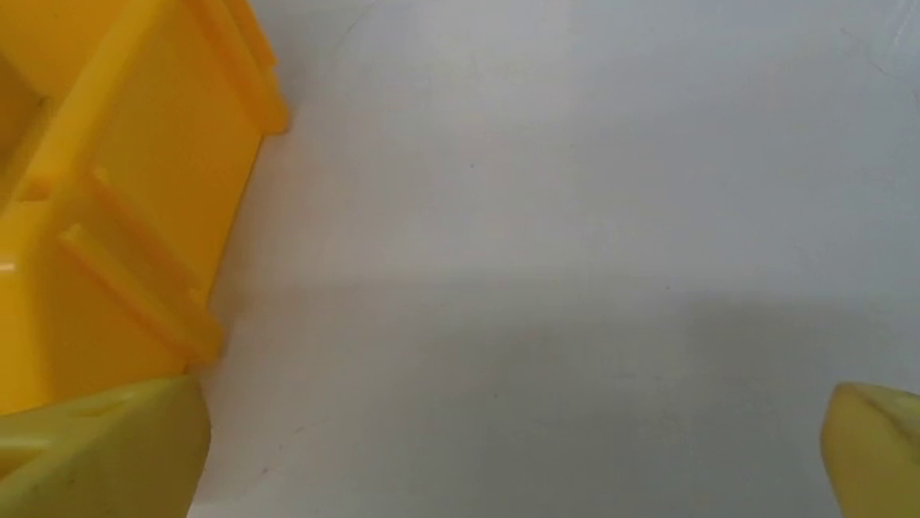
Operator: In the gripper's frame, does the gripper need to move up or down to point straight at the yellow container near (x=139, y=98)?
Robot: up
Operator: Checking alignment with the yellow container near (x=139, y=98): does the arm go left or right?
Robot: left
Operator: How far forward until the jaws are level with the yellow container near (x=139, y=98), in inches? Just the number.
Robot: 3.2
